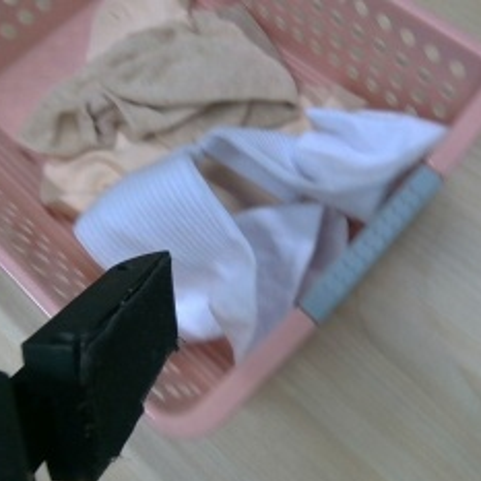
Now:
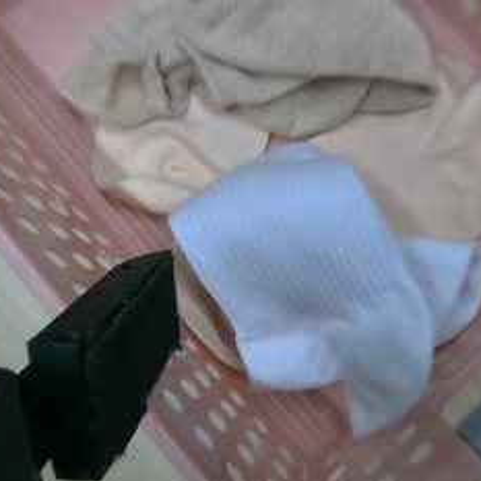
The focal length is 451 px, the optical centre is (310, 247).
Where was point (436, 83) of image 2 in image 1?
[298, 101]
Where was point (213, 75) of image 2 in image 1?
[130, 113]
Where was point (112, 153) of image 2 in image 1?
[56, 180]
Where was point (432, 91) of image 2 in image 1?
[295, 106]
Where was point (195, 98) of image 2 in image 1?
[120, 134]
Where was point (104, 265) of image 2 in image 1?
[42, 247]
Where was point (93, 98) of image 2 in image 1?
[41, 140]
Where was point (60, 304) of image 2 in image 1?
out of view
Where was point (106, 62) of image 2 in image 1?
[50, 113]
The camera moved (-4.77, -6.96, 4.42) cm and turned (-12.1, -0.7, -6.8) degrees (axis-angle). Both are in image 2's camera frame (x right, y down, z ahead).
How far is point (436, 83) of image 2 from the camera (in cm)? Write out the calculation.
Match in image 1: (298, 101)
Lens distortion: small
Without the rotation = (298, 101) rotated by (12.1, 0.7, 6.8) degrees = (328, -14)
Disparity in x = 328 - 436 = -108 px
Pixels from centre = 328 - 310 = 18 px
Depth = (focal length × move right - pixels from centre × move ahead) / disparity = (451 × (-4.77) - 18 × 4.42) / (-108) = (-2151.27 - 79.56) / (-108) = -2230.83 / (-108) = 20.7 cm
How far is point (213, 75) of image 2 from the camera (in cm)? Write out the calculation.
Match in image 1: (130, 113)
Lens distortion: small
Without the rotation = (130, 113) rotated by (12.1, 0.7, 6.8) degrees = (144, -21)
Disparity in y = -21 - 75 = -96 px
Pixels from centre = -21 - 247 = -268 px
Depth = (focal length × move down - pixels from centre × move ahead) / disparity = (451 × (-6.96) - (-268) × 4.42) / (-96) = (-3138.96 - (-1184.56)) / (-96) = -1954.4 / (-96) = 20.4 cm
